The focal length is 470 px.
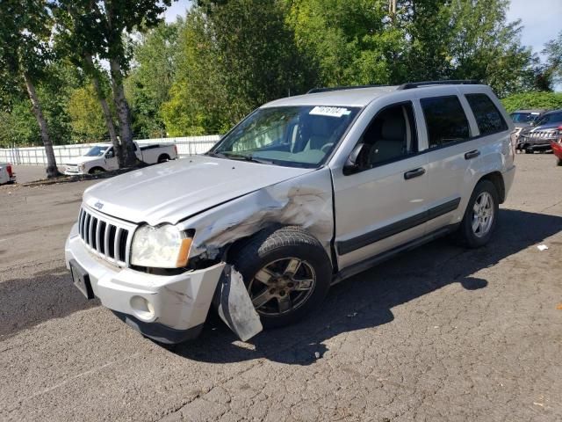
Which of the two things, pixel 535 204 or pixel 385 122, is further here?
pixel 535 204

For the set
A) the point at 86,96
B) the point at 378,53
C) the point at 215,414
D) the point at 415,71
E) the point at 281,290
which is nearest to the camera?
the point at 215,414

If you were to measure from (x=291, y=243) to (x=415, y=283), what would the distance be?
1791 mm

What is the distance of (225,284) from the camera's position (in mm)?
3119

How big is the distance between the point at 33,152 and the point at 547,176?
128 feet

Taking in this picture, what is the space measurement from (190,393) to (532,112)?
70.4 ft

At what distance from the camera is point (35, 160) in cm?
3916

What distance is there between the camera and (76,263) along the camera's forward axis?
3.59 meters

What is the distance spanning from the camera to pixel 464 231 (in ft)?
17.3

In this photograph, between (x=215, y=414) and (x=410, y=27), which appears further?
(x=410, y=27)

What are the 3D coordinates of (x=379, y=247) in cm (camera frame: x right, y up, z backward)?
(87, -32, -420)

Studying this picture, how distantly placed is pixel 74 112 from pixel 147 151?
35.2m

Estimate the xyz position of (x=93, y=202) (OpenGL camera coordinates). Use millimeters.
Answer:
(-1469, 65, -3723)

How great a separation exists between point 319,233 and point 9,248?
5.40 metres

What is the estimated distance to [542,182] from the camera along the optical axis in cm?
1025

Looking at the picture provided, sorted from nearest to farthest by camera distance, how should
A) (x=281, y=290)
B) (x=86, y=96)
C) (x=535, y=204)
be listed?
(x=281, y=290), (x=535, y=204), (x=86, y=96)

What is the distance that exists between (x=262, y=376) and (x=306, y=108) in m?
2.54

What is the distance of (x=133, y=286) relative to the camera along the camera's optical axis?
3.04 m

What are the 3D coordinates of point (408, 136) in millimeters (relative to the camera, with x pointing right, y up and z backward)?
(1219, 708, -4531)

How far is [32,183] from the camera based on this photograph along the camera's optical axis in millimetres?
17375

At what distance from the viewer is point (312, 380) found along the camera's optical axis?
3049 millimetres

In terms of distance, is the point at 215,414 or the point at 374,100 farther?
the point at 374,100

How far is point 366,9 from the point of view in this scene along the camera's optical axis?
87.5ft
